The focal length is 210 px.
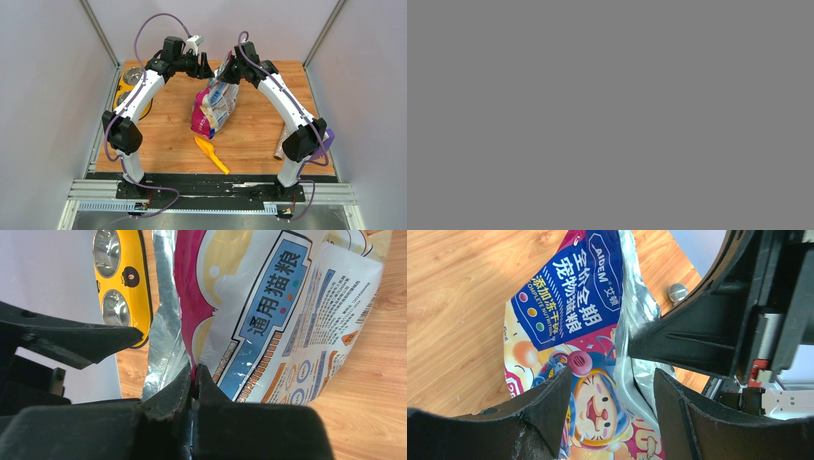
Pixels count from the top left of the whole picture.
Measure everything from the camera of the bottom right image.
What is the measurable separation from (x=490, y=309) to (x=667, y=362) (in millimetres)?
341

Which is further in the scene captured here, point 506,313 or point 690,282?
point 690,282

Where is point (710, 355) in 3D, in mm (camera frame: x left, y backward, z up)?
(-73, -156, -6)

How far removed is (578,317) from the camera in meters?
0.218

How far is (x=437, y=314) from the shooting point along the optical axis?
328mm

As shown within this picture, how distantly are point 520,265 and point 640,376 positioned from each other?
1.172ft

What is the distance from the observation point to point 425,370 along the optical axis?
12.22 inches

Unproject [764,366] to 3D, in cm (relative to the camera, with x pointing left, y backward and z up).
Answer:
(-9.4, -12.9, -1.2)

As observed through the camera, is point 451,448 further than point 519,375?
No

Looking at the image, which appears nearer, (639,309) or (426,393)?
(639,309)

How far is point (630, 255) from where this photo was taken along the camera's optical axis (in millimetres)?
156

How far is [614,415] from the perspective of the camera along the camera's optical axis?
8.27 inches

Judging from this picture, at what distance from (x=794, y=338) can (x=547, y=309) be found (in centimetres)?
23.5

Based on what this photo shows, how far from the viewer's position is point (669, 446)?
0.102 m

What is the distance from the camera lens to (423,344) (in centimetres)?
31.4

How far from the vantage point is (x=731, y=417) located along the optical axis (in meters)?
0.071

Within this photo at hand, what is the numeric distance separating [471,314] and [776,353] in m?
0.414
